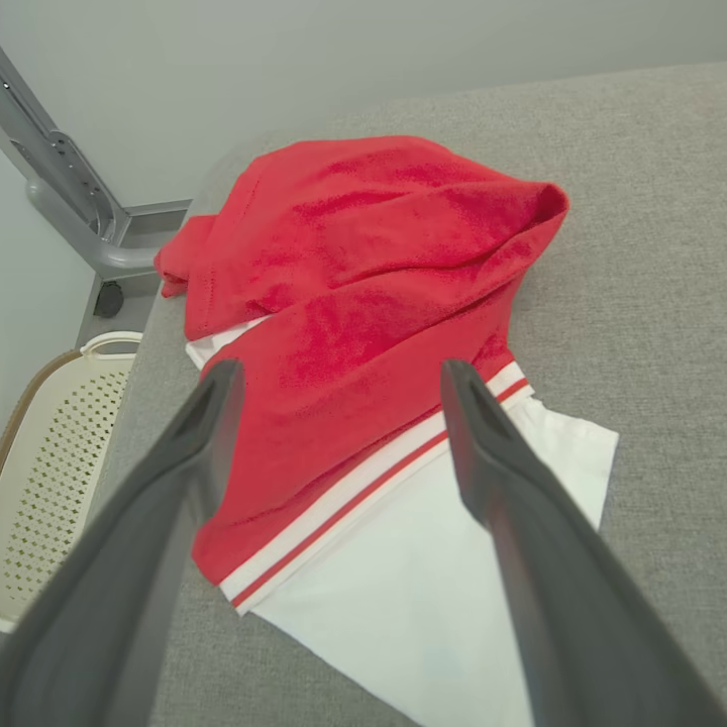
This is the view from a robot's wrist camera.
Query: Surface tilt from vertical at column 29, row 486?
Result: 11°
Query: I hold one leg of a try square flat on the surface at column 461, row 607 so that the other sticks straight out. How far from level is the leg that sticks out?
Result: 87°
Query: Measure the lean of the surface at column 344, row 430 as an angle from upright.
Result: 56°
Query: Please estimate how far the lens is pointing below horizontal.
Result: 59°
